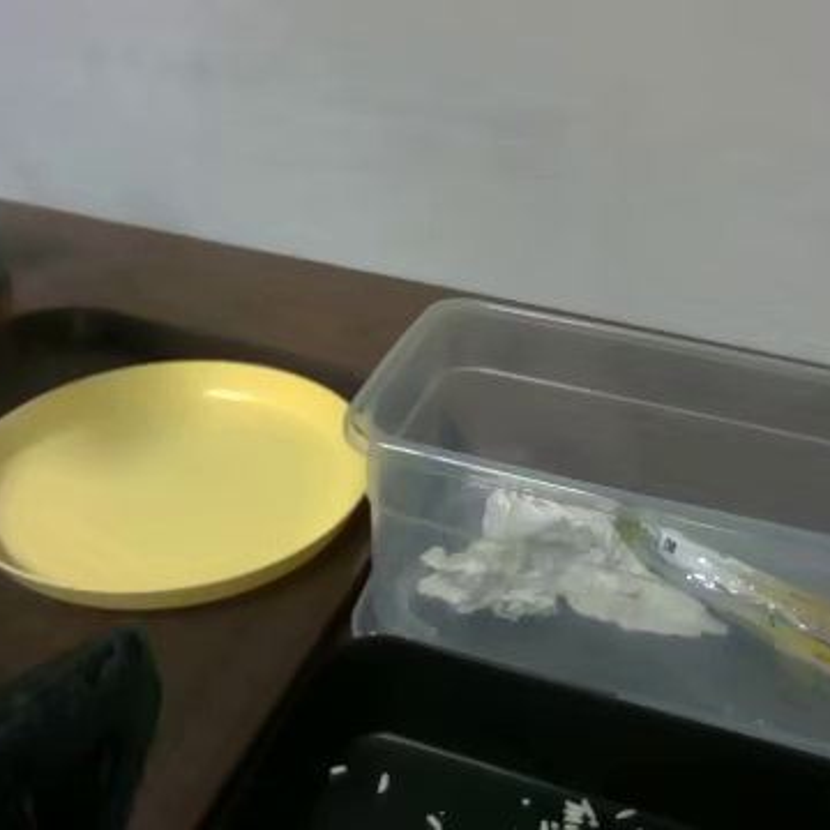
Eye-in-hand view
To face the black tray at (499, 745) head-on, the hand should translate 4 mm left and 140 mm down.
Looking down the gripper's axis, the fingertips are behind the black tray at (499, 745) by 114 mm.
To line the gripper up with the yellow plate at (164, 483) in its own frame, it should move 171 mm left and 113 mm down.
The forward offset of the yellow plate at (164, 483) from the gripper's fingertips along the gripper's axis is 245 mm.
